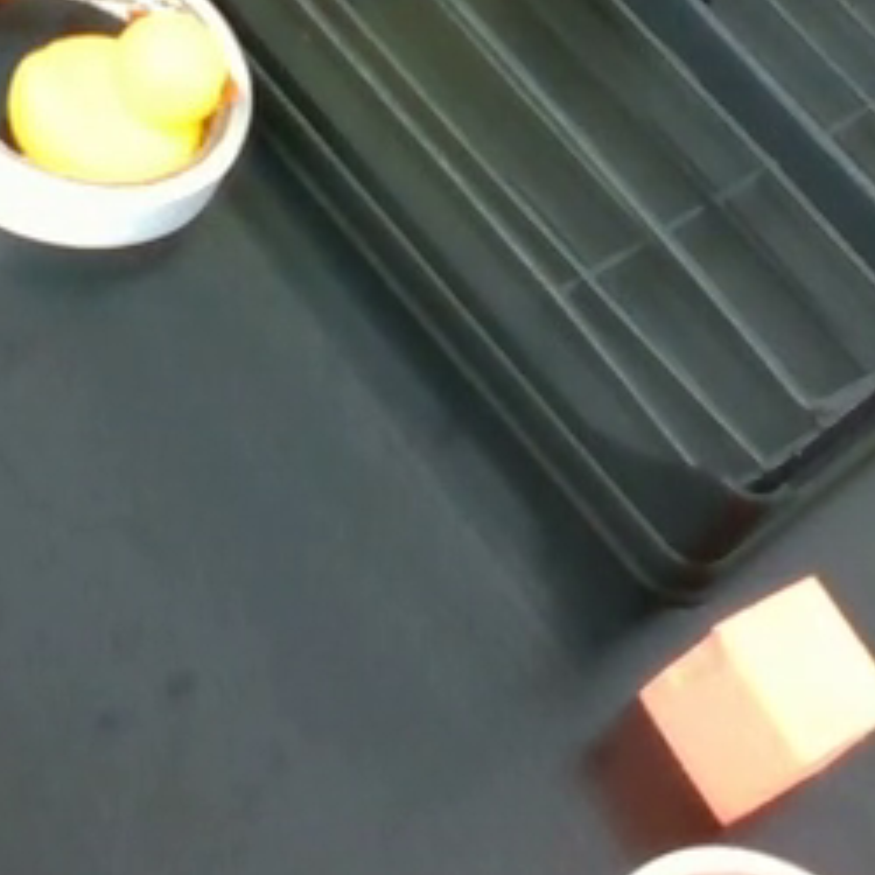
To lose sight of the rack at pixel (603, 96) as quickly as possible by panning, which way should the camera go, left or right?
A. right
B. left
B

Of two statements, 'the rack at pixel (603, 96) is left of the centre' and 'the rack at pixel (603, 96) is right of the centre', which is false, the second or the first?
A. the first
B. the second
A

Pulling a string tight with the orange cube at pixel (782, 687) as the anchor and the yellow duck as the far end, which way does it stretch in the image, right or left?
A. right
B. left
B

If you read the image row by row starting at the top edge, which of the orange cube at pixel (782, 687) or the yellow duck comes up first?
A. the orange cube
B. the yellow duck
B

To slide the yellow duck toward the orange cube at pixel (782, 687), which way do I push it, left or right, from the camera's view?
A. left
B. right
B

